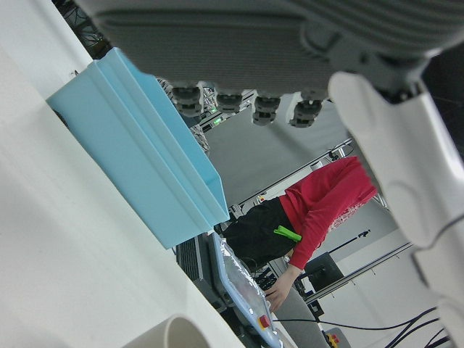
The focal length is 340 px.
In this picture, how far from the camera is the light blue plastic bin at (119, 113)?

478 mm.

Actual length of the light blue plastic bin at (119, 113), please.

304 mm.

